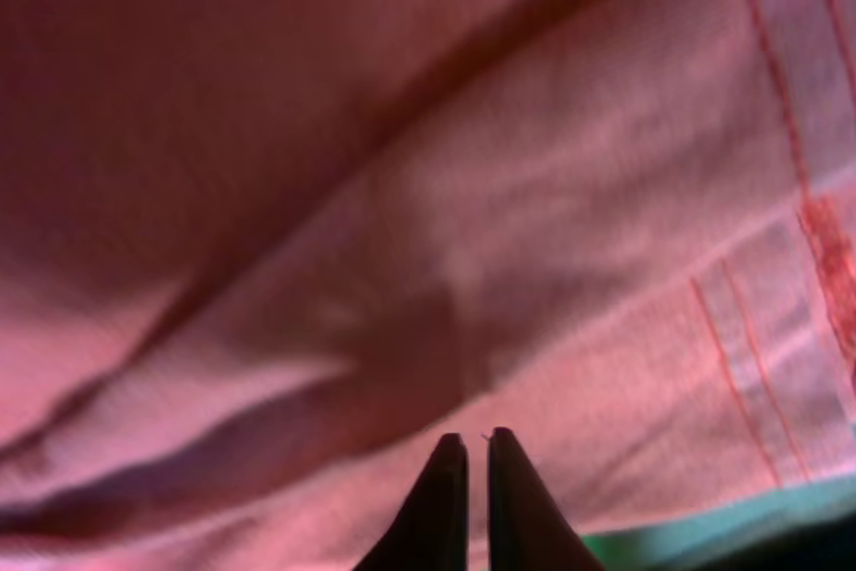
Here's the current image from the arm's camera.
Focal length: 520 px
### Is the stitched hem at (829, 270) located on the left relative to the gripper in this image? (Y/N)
N

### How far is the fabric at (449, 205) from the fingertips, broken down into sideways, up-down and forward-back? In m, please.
Left by 0.004 m, up by 0.048 m, forward by 0.010 m

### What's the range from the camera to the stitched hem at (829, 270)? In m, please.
Roughly 0.109 m

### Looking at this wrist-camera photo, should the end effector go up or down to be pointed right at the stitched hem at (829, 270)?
Up

